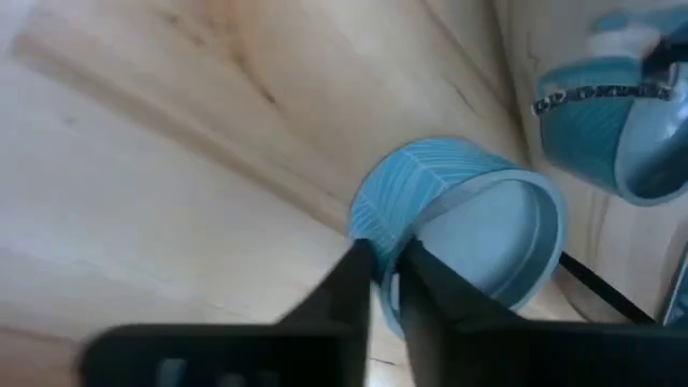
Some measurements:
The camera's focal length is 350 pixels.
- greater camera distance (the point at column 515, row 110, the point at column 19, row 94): the point at column 515, row 110
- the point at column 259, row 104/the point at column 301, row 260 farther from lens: the point at column 301, row 260
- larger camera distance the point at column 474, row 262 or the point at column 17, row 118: the point at column 474, row 262
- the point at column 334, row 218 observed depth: 12.2cm
